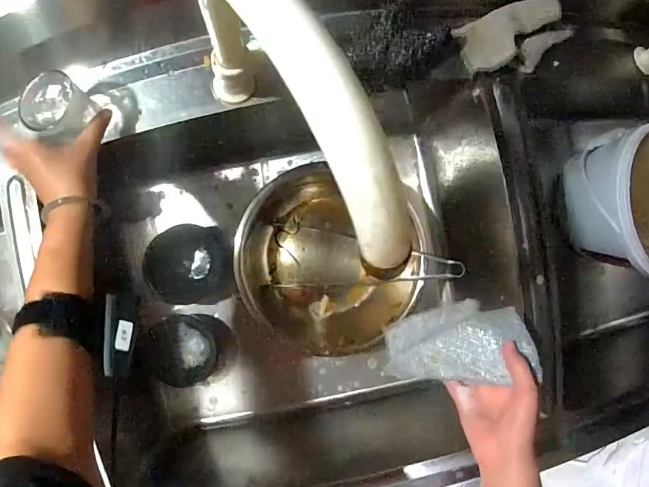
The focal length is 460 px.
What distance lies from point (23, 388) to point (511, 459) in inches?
16.19

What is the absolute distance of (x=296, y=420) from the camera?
0.70 meters

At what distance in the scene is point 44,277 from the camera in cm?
31.0

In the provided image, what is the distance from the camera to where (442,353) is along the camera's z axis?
0.44 metres

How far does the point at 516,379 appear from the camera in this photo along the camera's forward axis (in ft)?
1.27

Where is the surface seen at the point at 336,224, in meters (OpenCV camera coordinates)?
(0.019, -0.030, 0.720)

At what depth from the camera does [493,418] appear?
15.66 inches

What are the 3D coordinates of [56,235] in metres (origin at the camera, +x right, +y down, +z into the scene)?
(-0.218, -0.012, 0.326)

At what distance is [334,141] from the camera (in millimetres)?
146

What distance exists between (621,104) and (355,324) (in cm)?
58.3

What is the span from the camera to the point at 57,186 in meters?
0.34

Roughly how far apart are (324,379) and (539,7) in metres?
0.61

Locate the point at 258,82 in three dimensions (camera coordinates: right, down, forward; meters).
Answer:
(-0.065, -0.166, 0.441)

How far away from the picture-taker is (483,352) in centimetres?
42.0

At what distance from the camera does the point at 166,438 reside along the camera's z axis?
24.80 inches
